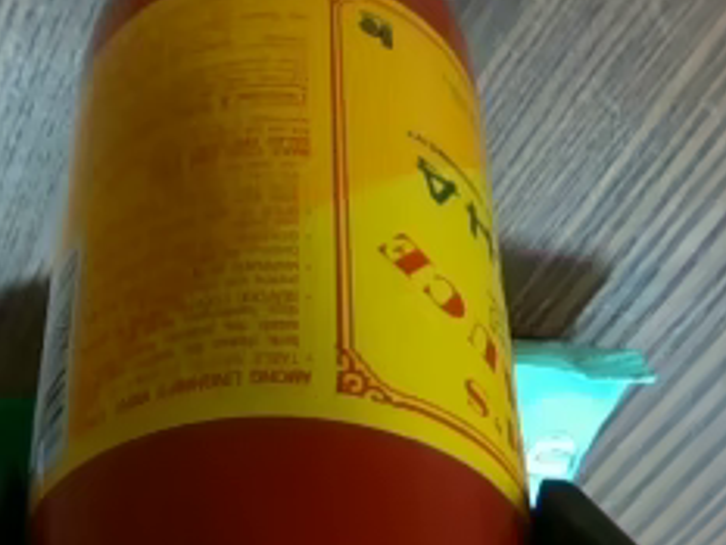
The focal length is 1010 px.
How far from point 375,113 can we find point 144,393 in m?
0.038

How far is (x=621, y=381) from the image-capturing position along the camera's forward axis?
0.720 ft

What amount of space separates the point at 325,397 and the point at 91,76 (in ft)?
0.180

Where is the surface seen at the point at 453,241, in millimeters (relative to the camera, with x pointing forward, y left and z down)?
(100, -9, -3)

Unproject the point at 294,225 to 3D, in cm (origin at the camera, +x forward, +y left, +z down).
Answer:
(9.1, 0.6, -0.4)

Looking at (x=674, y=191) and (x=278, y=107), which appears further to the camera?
(x=674, y=191)

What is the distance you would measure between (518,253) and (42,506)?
153 mm

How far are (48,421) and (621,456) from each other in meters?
0.201

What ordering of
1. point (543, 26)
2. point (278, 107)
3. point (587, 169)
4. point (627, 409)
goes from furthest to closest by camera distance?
point (627, 409) → point (587, 169) → point (543, 26) → point (278, 107)

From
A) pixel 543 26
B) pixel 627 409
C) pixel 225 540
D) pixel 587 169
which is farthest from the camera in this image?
pixel 627 409

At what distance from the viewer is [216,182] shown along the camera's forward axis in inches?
3.70

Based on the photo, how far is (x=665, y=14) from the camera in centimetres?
19.0

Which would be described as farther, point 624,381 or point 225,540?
point 624,381

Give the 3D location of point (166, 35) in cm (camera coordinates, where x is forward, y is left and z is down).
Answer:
(10.7, 2.2, -2.6)

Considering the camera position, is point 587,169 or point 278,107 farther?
point 587,169

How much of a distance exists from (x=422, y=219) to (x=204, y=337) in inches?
1.01

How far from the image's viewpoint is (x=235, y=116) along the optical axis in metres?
0.098

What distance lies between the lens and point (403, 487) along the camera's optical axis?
81 millimetres

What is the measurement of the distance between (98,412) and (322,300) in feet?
0.069

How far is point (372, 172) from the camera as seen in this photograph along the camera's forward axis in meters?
0.098

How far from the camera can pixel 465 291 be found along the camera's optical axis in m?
0.099

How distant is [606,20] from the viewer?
0.190 metres

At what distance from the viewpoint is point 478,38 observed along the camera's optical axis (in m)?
0.190
